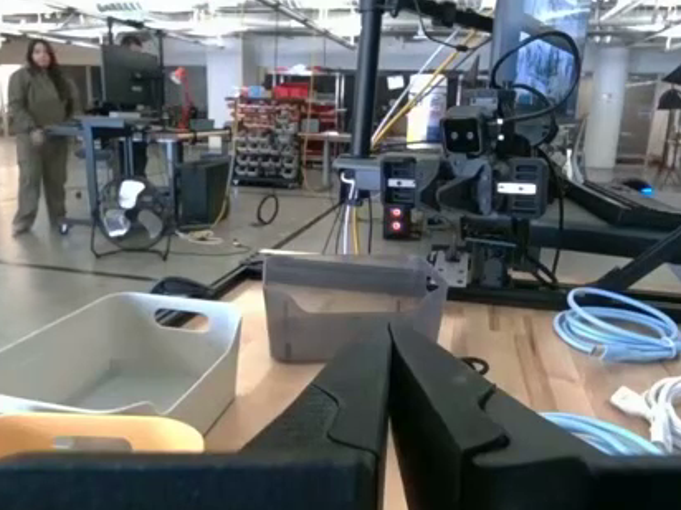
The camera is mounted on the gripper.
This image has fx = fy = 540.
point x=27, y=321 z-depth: 2.230m
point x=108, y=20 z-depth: 4.189m
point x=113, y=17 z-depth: 4.196m
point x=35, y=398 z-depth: 0.397m
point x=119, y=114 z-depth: 3.462m
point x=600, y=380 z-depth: 0.483m
